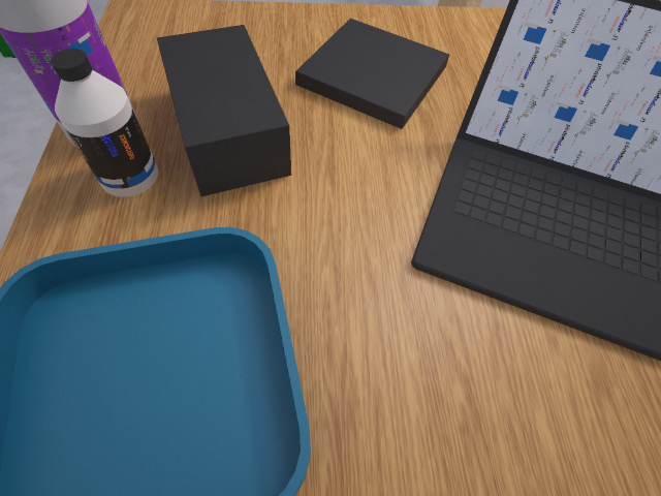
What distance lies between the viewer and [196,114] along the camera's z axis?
0.455m

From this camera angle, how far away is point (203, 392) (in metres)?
0.377

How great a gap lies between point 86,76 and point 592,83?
536 mm

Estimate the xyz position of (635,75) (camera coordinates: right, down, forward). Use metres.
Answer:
(0.341, -0.192, 0.468)

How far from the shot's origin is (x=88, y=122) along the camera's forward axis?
1.312 feet

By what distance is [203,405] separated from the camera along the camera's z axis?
0.371m

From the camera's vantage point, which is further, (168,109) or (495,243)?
(168,109)

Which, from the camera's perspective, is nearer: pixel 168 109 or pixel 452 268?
pixel 452 268

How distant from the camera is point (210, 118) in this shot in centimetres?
45.3

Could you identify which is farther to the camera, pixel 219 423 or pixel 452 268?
pixel 452 268

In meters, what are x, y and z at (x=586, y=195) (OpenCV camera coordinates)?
(0.312, -0.064, 0.512)

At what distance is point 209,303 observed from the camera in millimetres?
423

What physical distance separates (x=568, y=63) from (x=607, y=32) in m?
0.045

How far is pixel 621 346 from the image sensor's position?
0.424 meters

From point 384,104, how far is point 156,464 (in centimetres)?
48.4

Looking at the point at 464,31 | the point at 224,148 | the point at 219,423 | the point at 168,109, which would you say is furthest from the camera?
the point at 464,31

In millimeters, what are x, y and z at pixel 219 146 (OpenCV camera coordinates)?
(-117, -108, 443)

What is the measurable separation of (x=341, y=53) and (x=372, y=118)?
0.122 m

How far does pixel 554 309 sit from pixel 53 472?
47.7 centimetres

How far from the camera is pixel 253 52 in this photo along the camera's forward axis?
0.519 m

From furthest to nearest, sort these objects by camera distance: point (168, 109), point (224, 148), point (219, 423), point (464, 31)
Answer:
1. point (464, 31)
2. point (168, 109)
3. point (224, 148)
4. point (219, 423)

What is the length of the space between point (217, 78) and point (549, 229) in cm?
42.3

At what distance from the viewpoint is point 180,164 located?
20.57 inches
